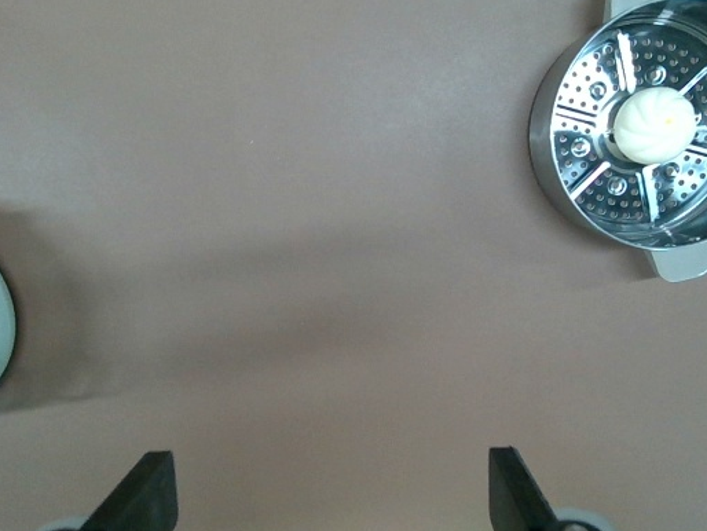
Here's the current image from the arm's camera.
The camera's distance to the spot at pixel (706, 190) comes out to 57.7 cm.
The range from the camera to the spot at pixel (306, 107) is 58.3 cm.
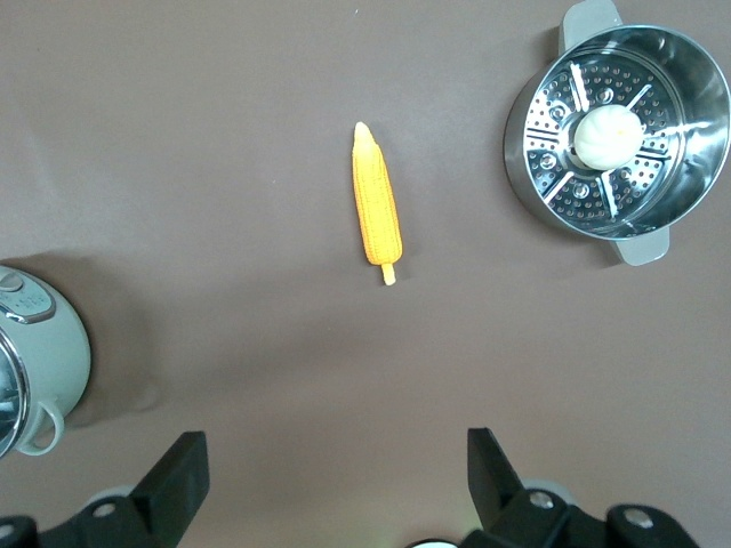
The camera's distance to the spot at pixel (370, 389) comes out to 64.2 cm.
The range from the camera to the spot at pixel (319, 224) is 59.9 cm.
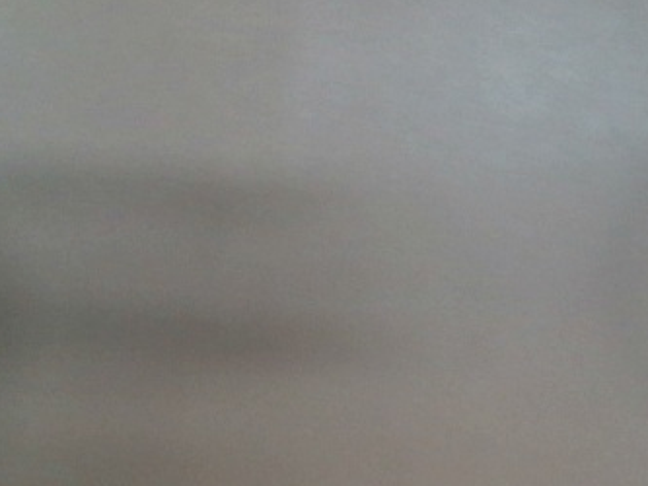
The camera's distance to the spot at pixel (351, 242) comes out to 49.8 cm.
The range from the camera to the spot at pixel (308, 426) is 52.0 cm.
